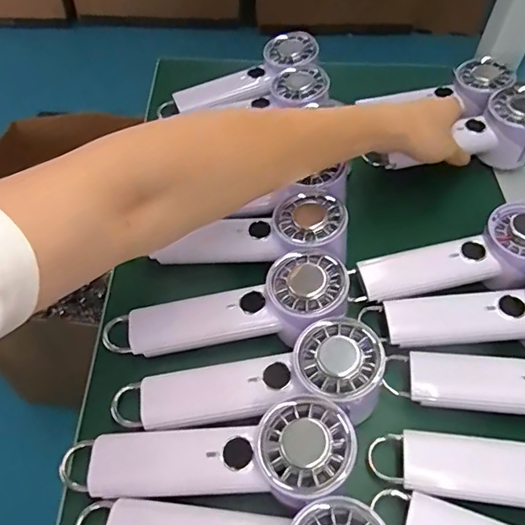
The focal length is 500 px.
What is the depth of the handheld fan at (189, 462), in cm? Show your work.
Opposite edges: (67, 486), (355, 428)
Real size: about 19.5 cm
Apparent size = sqrt((355 - 67)^2 + (486 - 428)^2) = 294 px
Distance = focal length * real size / apparent size = 500 * 19.5 / 294 = 33.2 cm
